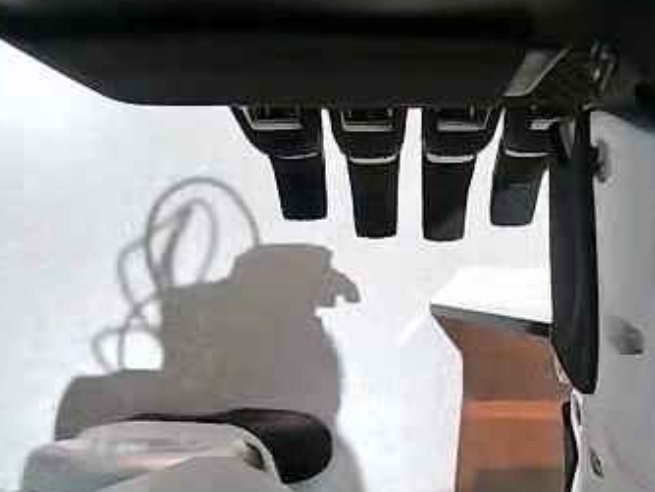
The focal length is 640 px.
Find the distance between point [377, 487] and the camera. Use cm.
About 58.7 cm.
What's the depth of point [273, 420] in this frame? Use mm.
About 564 mm.
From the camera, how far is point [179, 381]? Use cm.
About 57.6 cm.
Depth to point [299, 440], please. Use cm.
About 56.4 cm.
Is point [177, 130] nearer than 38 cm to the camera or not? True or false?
False.
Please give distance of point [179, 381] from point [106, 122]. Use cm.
About 23.7 cm.
